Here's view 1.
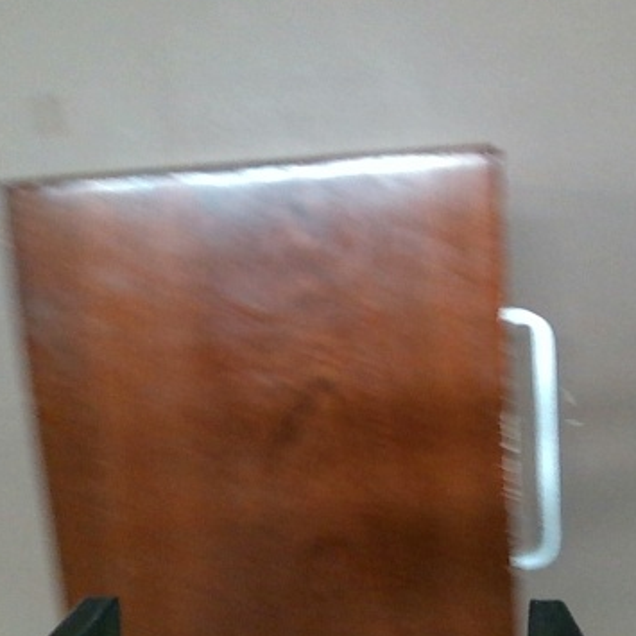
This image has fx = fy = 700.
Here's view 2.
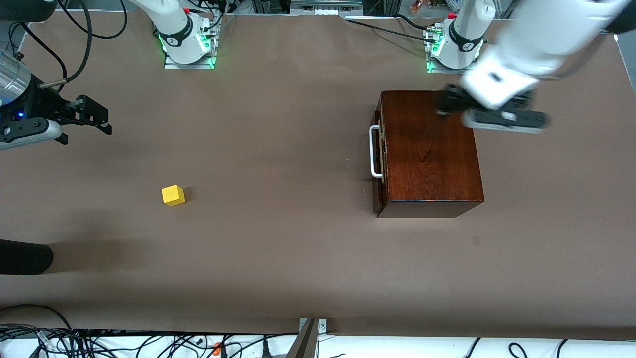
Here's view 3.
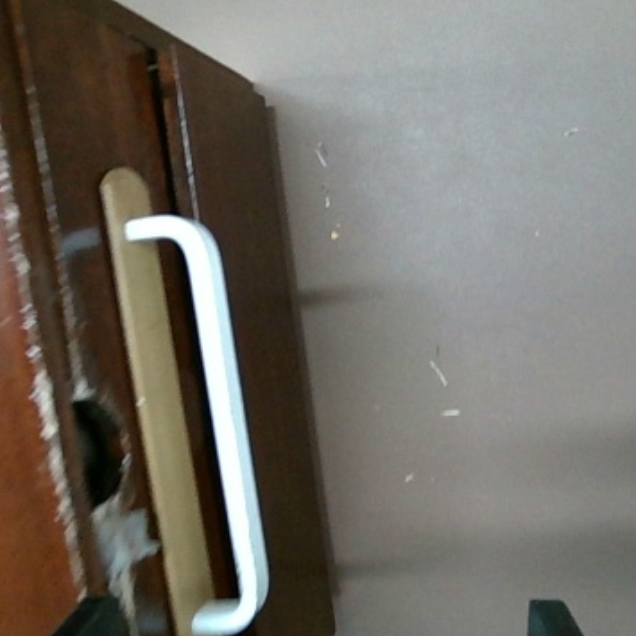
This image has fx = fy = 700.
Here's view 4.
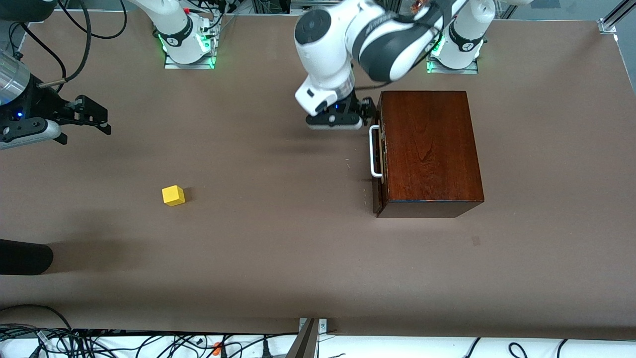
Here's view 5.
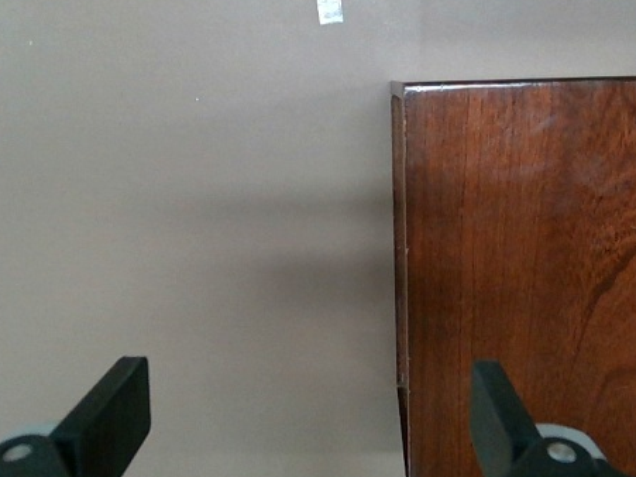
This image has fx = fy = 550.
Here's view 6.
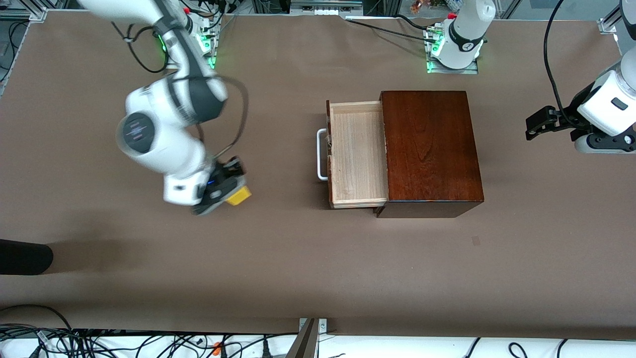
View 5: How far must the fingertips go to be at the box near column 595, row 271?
around 27.2 centimetres
